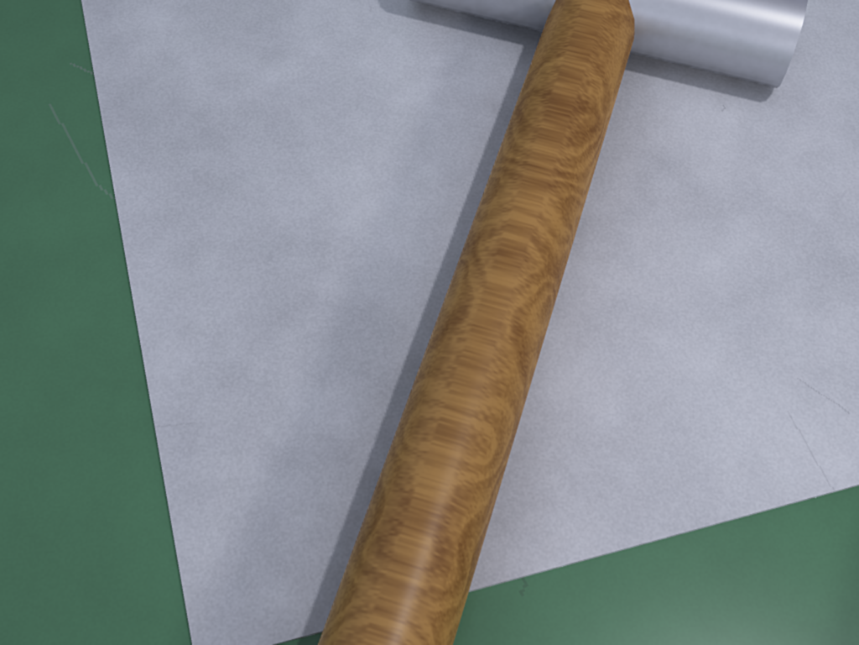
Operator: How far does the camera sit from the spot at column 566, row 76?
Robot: 27.9 cm.
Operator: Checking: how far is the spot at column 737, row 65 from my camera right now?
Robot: 30.3 cm.
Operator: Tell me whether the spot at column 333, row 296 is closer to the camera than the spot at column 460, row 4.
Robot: Yes.
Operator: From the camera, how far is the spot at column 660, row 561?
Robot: 23.8 cm.
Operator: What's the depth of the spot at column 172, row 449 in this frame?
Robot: 24.8 cm.
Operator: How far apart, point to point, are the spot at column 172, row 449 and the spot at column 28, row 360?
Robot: 4.4 cm.
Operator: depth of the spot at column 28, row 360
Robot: 26.0 cm.
